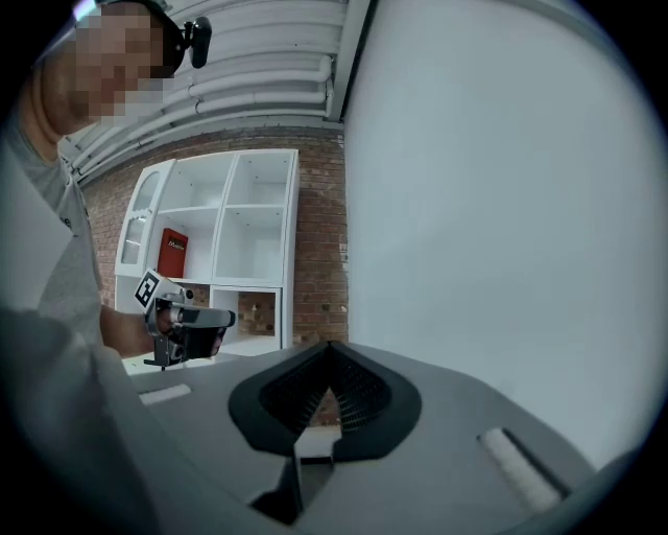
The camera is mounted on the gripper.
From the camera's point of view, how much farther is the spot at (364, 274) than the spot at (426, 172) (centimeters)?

The spot at (364, 274) is farther from the camera than the spot at (426, 172) by 37.5 centimetres.

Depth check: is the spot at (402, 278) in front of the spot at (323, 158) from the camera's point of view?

Yes.

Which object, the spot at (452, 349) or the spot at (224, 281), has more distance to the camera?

Out of the spot at (452, 349) and the spot at (224, 281), the one further from the camera is the spot at (224, 281).

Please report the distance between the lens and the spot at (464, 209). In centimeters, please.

Relative to the camera, the spot at (464, 209) sits at a depth of 19.5 centimetres.

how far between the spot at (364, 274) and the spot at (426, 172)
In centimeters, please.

The real-world distance between the spot at (364, 274) and the spot at (426, 172) is approximately 44.3 centimetres.

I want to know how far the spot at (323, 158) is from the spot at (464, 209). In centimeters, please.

Straight-line distance, the spot at (323, 158) to the spot at (464, 209): 110.7 centimetres.

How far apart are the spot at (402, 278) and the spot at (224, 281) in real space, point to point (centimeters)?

The direct distance between the spot at (402, 278) and the spot at (224, 281) works out to 60.2 centimetres.

